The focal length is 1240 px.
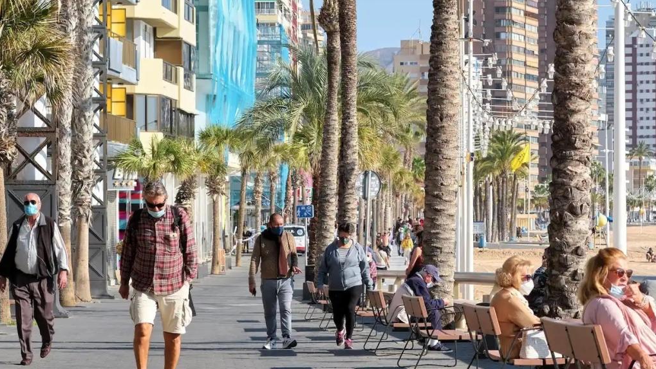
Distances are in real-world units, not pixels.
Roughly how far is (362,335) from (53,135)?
7867mm

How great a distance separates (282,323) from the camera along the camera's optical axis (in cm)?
1562

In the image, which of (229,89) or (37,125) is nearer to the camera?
(37,125)

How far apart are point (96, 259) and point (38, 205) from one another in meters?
17.2

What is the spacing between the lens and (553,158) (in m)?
11.4

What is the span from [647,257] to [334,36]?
51921mm

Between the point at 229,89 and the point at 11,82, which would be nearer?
the point at 11,82

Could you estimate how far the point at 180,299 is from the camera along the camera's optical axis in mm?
10274

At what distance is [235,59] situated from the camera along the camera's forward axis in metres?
76.6

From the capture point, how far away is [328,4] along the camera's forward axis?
2947cm

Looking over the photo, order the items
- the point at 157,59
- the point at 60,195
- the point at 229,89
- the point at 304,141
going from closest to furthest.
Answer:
the point at 60,195, the point at 304,141, the point at 157,59, the point at 229,89

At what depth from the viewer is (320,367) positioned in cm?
1327

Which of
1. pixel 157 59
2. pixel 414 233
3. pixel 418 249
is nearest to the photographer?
pixel 418 249

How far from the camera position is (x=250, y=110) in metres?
45.8

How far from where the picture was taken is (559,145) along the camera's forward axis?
11.4 m

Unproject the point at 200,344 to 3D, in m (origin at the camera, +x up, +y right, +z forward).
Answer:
(-2.14, -1.71, 16.66)

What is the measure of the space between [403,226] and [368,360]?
198ft

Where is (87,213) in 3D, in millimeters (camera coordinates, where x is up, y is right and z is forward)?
(-633, -5247, 27189)

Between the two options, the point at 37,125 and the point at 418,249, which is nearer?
the point at 418,249

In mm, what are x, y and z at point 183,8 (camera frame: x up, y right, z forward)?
(8104, -6649, 57379)

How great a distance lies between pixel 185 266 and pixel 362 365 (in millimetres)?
3776

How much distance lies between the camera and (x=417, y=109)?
78250 mm

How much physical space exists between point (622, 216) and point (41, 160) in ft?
43.1
